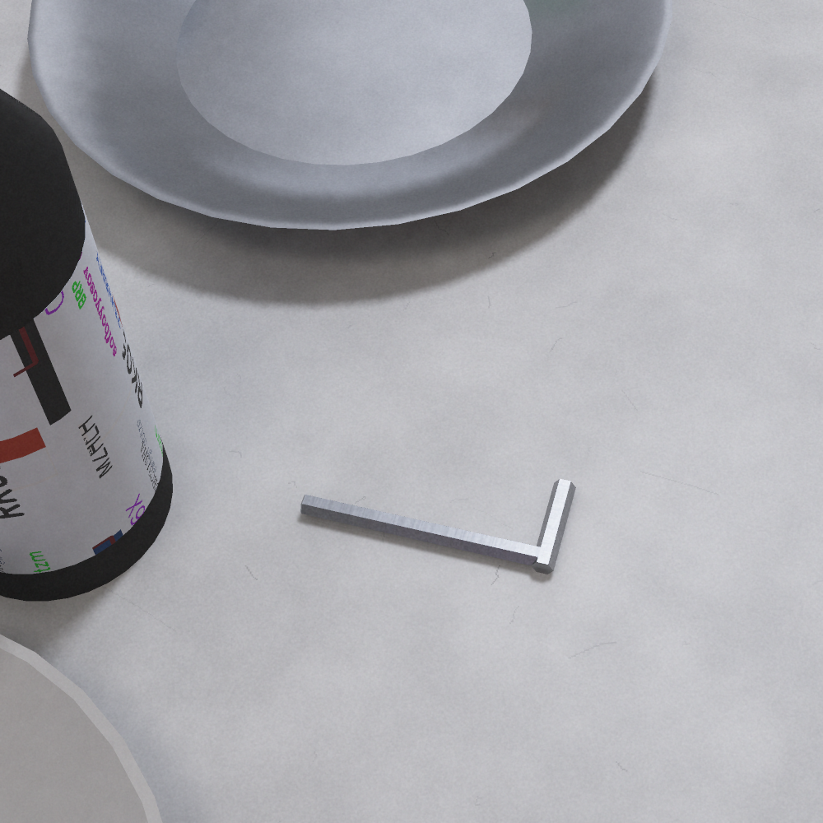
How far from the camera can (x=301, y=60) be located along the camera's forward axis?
1.655ft

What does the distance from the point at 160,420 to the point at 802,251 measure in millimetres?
199

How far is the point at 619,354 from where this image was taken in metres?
0.429

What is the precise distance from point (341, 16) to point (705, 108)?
0.131 metres

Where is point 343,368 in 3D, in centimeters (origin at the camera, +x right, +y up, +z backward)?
(-2.0, 1.3, -43.2)

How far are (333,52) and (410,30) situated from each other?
28mm

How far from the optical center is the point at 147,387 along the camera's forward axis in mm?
432

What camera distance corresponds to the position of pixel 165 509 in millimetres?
403

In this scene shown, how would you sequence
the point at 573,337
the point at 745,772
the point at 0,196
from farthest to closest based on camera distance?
the point at 573,337 → the point at 745,772 → the point at 0,196

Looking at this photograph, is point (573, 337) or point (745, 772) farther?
point (573, 337)

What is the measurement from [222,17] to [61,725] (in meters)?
0.274

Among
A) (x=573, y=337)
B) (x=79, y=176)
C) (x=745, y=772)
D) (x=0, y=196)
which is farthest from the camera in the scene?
(x=79, y=176)

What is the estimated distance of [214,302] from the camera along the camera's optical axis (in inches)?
17.68

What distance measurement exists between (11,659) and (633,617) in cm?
15.6

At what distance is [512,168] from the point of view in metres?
0.448

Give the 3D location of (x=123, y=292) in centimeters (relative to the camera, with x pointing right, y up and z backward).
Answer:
(-8.9, 3.7, -45.3)

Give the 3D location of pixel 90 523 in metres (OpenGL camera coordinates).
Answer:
(-0.081, -0.028, -0.372)

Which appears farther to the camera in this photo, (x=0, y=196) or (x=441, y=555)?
(x=441, y=555)

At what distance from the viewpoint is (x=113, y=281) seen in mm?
456

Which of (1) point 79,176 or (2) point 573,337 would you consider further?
(1) point 79,176

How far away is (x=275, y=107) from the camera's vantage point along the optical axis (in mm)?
492

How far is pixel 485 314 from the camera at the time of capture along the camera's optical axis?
17.35 inches

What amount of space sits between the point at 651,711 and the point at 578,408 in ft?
0.306
